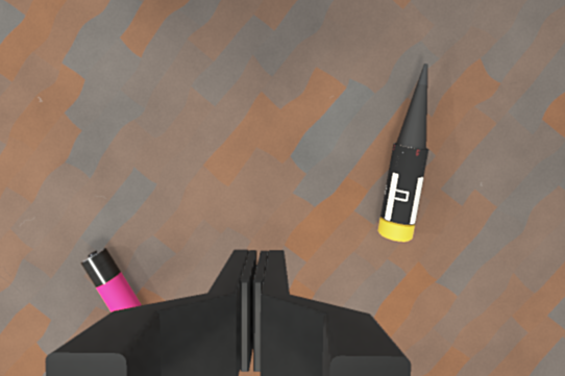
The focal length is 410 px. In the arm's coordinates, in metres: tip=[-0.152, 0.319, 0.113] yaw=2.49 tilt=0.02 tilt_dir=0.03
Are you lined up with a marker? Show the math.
Marker: pixel (407, 169)
Going straight down, the gripper lands at: (280, 192)
Gap right in the picture ≈ 0.064 m
Gap up in the picture ≈ 0.018 m
Picture right, in the arm's axes = (cos(yaw), sin(yaw)) = (cos(2.49), sin(2.49)) = (-0.795, 0.606)
Picture up, in the arm's axes = (-sin(yaw), cos(yaw)) = (-0.606, -0.795)
Move = gap right × picture right + gap up × picture up = 0.064 × (-0.795, 0.606) + 0.018 × (-0.606, -0.795) = (-0.062, 0.024) m
Goal = tip + move = (-0.152, 0.319) + (-0.062, 0.024) = (-0.214, 0.343) m
Distance to move = √((-0.062)² + 0.024²) = 0.066 m
Lined up (within 0.02 m)? 0.066 ≥ 0.02, so no
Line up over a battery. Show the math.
Battery: pixel (109, 280)
Going straight down, the gripper lands at: (280, 192)
Gap right in the picture ≈ -0.091 m
Gap up in the picture ≈ -0.047 m
Picture right, in the arm's axes = (cos(yaw), sin(yaw)) = (cos(2.49), sin(2.49)) = (-0.795, 0.606)
Picture up, in the arm's axes = (-sin(yaw), cos(yaw)) = (-0.606, -0.795)
Move = gap right × picture right + gap up × picture up = -0.091 × (-0.795, 0.606) + (-0.047) × (-0.606, -0.795) = (0.101, -0.018) m
Goal = tip + move = (-0.152, 0.319) + (0.101, -0.018) = (-0.051, 0.301) m
Distance to move = √(0.101² + (-0.018)²) = 0.103 m
Already lined up (within 0.02 m)? 0.103 ≥ 0.02, so no
